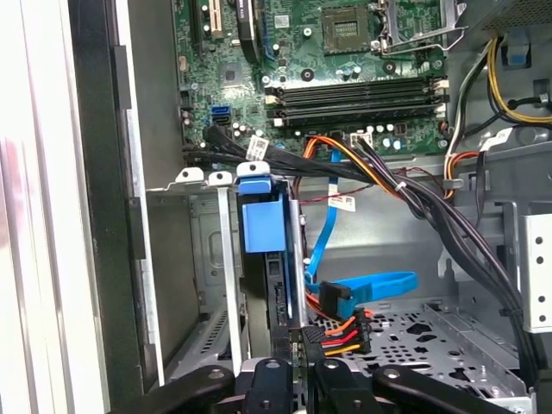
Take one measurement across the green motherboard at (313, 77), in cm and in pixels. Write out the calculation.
Actual size ≈ 23.9 cm
Opposite edges: (179, 77), (443, 77)
Apparent size = 443 − 179 = 264 px
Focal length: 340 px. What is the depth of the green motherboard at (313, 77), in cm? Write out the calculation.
Depth = focal length × actual size ÷ apparent size = 340 × 23.9 ÷ 264 = 30.8 cm
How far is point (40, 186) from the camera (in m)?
0.35
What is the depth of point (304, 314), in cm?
19.4
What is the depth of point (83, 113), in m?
0.17
